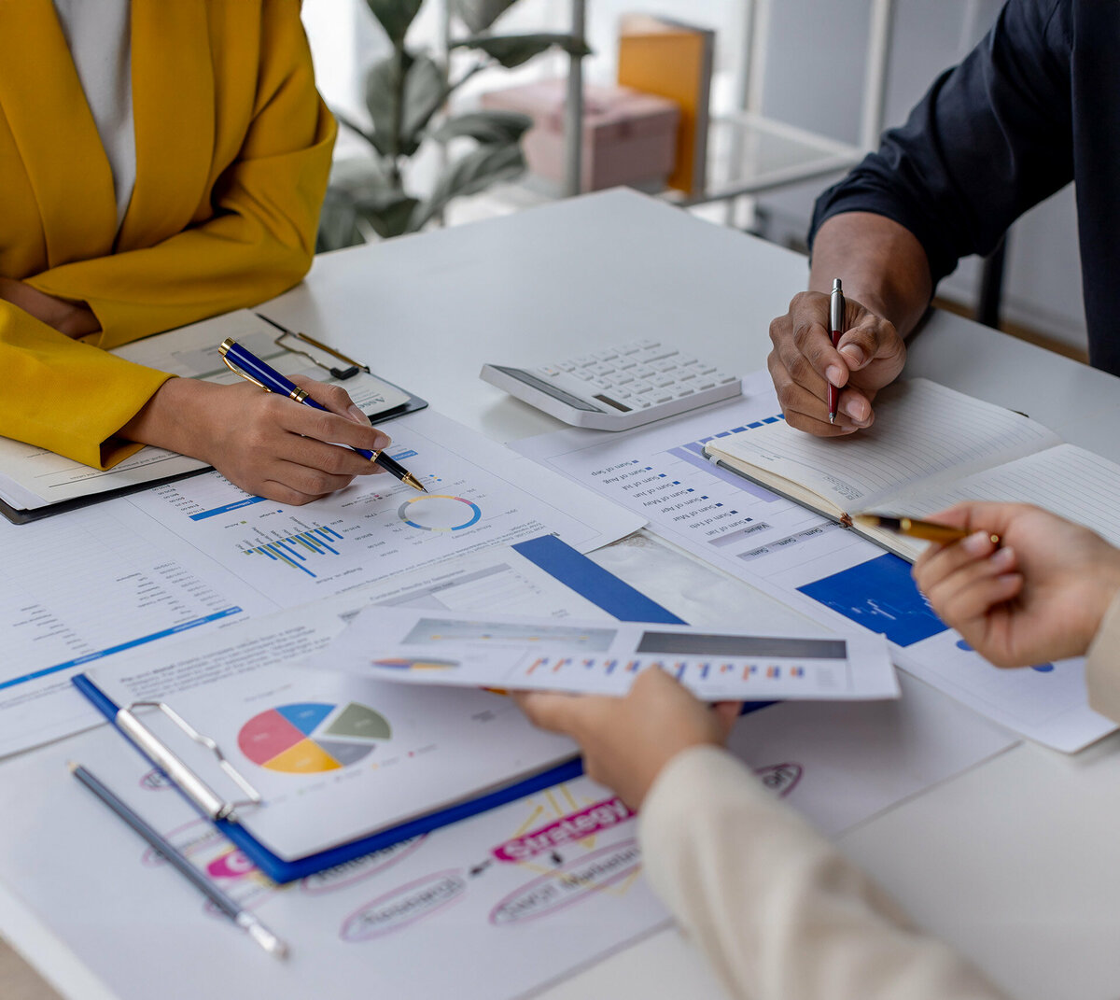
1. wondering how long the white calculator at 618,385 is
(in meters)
~0.171 meters
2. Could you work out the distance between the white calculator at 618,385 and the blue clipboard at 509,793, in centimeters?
~43.4 centimeters
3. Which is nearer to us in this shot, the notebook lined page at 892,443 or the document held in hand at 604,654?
the document held in hand
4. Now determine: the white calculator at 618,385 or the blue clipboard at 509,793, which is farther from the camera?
the white calculator
